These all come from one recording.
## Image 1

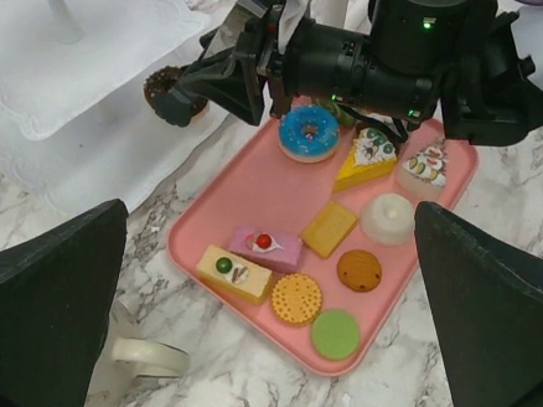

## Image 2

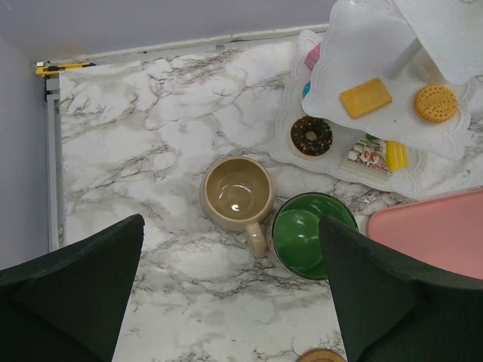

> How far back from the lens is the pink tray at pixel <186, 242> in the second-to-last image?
Close to 48.8 centimetres.
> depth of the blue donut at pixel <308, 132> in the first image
That's 53.2 centimetres.
